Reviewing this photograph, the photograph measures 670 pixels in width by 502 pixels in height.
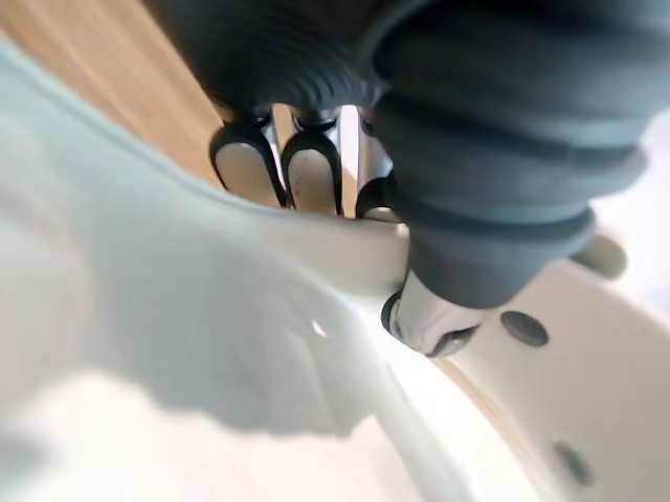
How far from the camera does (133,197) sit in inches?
6.16

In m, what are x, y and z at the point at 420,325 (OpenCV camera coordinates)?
(0.016, 0.014, 0.067)

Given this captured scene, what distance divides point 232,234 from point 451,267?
111mm

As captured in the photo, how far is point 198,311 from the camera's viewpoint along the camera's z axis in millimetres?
101

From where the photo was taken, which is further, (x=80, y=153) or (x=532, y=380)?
(x=80, y=153)

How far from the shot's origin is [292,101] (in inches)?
3.04

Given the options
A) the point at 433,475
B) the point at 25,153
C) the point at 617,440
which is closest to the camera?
the point at 617,440

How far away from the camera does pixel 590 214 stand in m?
0.041

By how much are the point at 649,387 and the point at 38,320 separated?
222 millimetres

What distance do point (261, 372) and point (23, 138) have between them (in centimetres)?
9.6

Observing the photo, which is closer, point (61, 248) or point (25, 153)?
point (25, 153)

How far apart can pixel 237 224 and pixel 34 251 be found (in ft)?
0.353

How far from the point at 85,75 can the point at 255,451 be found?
0.126m

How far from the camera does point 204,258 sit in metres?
0.142

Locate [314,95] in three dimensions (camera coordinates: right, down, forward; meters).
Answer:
(-0.007, -0.035, 0.068)

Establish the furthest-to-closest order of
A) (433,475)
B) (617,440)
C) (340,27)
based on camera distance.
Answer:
(433,475)
(617,440)
(340,27)

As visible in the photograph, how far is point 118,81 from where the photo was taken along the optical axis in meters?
0.087

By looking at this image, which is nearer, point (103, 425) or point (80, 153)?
point (103, 425)

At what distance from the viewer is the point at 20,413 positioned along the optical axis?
71 millimetres

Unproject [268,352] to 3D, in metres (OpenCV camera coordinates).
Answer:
(-0.027, 0.033, 0.114)

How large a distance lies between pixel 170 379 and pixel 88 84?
83 millimetres

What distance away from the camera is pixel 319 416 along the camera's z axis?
7.03 inches

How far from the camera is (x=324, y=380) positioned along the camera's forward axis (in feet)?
0.505
